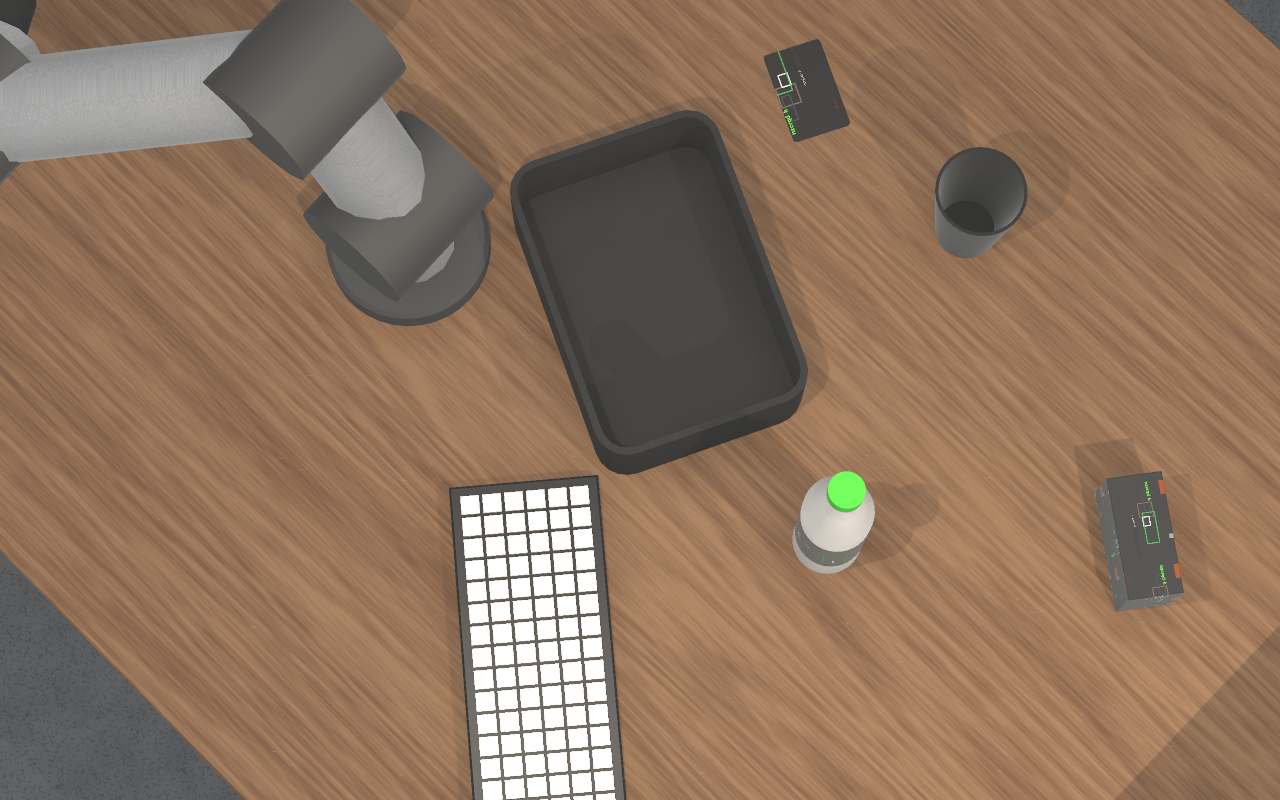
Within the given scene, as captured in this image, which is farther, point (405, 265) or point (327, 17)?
point (405, 265)

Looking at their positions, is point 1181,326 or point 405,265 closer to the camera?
point 405,265

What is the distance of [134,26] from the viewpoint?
2614 mm

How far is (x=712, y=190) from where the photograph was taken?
2.581 m

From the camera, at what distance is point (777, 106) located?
2.601m

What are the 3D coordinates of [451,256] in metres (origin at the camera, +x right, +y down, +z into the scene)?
(-0.165, -0.126, 2.533)

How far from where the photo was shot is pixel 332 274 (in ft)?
8.416

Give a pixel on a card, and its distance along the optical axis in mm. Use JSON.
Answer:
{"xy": [806, 90], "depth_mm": 2604}

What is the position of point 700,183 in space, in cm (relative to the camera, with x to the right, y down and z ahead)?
(5.4, -19.3, 258.2)

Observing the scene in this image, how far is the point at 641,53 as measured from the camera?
102.81 inches

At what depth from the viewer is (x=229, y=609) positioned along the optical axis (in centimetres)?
250.0

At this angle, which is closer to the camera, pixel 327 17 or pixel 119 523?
pixel 327 17

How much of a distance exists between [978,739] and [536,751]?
378 millimetres

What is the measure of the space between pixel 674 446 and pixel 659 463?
0.177ft

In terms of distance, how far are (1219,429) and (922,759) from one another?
39.3 centimetres

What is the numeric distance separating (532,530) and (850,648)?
0.292 meters

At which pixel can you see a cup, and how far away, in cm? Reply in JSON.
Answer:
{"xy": [977, 200], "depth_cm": 257.3}

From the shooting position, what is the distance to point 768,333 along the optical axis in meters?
2.552

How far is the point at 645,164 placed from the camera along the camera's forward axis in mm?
2586
